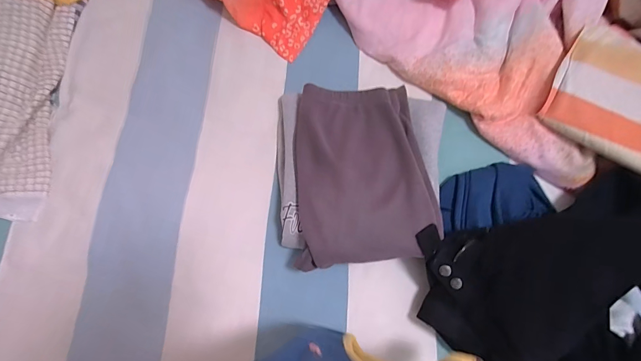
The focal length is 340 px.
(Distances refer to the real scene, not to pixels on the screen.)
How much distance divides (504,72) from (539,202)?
25.5 centimetres

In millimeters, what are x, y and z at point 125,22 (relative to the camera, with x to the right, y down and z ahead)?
(-405, -328, 716)

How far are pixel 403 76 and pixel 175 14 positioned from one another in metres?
0.515

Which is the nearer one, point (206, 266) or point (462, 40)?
point (206, 266)

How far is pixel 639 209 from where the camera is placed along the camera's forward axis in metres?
0.533

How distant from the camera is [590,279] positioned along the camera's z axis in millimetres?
489

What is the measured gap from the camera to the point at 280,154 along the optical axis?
647mm

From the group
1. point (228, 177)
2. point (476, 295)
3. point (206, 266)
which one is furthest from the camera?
point (228, 177)

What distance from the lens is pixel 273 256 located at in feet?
2.004

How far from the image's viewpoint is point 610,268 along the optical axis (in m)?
0.482

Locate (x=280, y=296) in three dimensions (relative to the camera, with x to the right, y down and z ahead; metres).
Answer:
(-0.069, 0.202, 0.599)

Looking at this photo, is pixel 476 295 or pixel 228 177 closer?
pixel 476 295

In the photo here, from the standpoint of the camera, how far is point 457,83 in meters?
0.659

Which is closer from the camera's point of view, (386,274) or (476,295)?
(476,295)

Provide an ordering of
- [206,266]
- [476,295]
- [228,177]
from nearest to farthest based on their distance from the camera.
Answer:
[476,295] < [206,266] < [228,177]

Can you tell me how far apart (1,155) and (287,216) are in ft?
1.719

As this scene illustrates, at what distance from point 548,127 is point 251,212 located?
558 millimetres

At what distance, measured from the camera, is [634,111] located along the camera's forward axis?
1.880ft

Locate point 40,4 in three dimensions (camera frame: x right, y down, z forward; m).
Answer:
(-0.543, -0.340, 0.668)

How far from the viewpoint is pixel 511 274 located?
1.702ft

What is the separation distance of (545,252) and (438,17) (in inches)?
18.63

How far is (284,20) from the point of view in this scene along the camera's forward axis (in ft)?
2.343

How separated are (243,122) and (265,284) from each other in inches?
12.39
